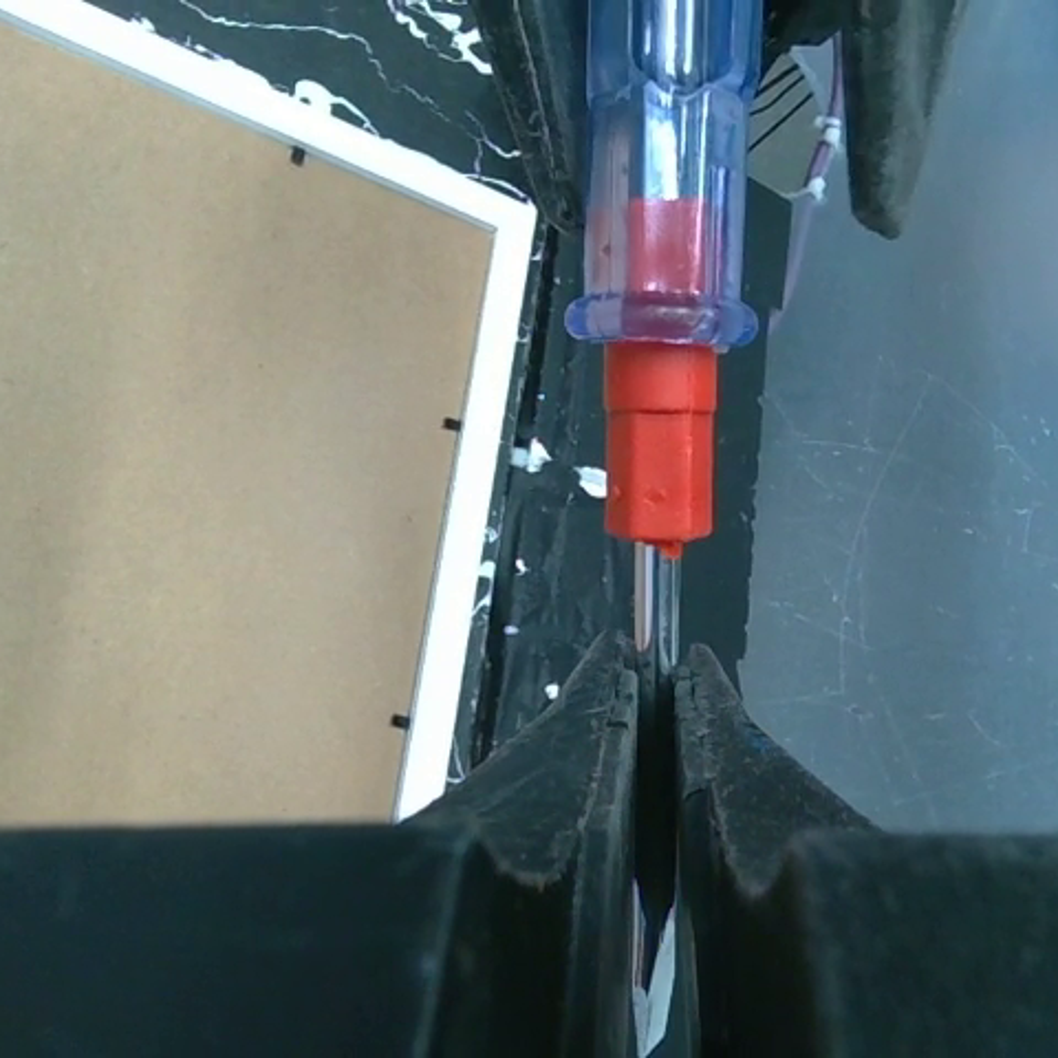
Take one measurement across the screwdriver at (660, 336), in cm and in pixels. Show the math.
Actual size ≈ 2.1 cm
Opposite edges: (573, 336), (750, 338)
Size in pixels = √((750 - 573)² + (338 - 336)²) = 177 px
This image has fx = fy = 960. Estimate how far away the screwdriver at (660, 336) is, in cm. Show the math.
Depth = focal length × actual size / size in pixels = 960 × 2.1 / 177 = 11.4 cm
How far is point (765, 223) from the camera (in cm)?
48.9
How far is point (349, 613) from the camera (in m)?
0.33
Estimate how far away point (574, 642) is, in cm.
39.5
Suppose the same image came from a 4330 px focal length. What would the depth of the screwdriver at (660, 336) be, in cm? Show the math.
Depth = focal length × actual size / size in pixels = 4330 × 2.1 / 177 = 51.4 cm
